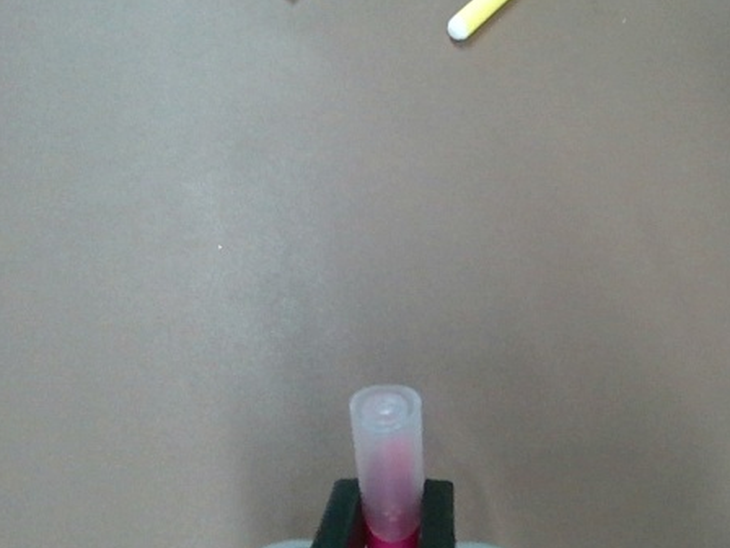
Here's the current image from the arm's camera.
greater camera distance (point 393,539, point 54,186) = point 54,186
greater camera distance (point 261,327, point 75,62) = point 75,62
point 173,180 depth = 0.383 m
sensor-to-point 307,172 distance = 0.384 m
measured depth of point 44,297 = 0.352 m
